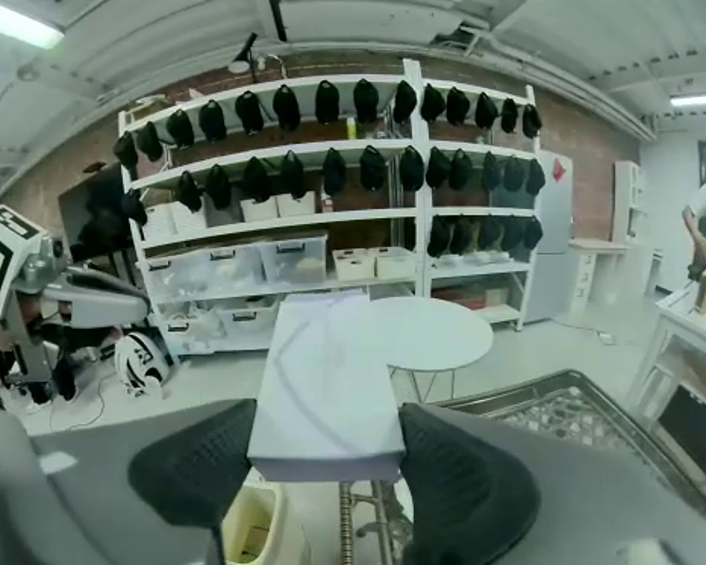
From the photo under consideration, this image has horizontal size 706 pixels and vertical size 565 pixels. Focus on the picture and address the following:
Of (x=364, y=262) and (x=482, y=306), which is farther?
(x=482, y=306)

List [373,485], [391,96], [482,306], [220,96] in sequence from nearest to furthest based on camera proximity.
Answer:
1. [373,485]
2. [220,96]
3. [391,96]
4. [482,306]

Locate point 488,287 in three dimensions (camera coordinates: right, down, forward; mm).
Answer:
(1230, 30, 1935)

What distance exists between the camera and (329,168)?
1.217m

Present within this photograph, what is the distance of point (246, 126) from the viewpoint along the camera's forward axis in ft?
3.664

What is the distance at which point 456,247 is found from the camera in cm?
148.4

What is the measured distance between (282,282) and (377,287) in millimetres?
682

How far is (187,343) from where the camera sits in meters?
1.367

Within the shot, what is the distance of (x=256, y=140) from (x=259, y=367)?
1.868 meters

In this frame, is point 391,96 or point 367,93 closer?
point 367,93

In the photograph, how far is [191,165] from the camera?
1.141 metres

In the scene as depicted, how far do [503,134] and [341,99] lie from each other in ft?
5.325

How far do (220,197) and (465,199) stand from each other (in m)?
2.042

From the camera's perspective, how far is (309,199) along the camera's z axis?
139.6 cm

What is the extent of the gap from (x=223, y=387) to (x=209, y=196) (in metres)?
1.247

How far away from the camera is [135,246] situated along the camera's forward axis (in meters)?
1.217

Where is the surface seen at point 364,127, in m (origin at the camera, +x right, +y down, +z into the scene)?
(0.095, -1.092, 1.460)

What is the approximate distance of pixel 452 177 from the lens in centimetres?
136.3

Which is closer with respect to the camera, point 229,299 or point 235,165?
point 235,165

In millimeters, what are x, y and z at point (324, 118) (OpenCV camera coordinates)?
(-147, -958, 1178)

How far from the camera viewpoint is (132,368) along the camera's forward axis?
1086mm

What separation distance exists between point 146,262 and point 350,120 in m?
1.700

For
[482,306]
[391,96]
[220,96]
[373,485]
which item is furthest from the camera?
[482,306]
